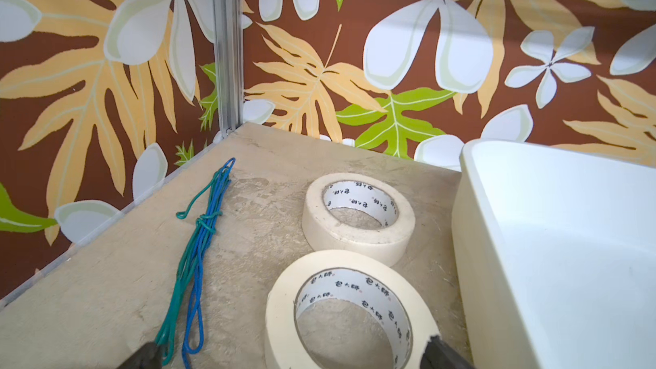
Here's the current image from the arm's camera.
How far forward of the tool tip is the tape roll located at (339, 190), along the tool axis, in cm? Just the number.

23.0

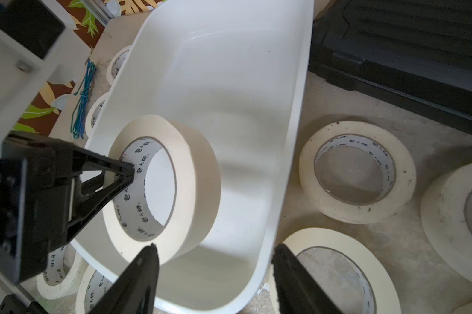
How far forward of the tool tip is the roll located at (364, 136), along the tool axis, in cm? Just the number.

16.1

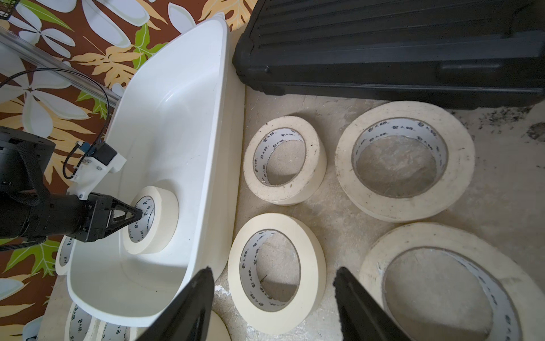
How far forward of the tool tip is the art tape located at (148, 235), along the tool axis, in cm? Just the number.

18.9

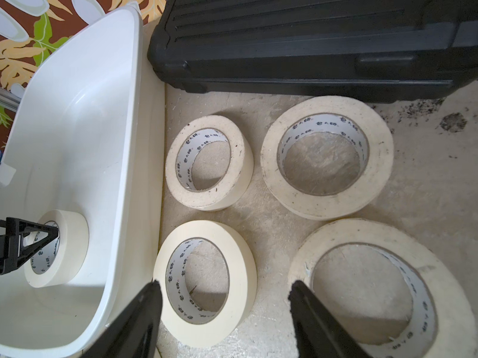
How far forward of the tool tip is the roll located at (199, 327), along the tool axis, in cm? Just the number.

5.7

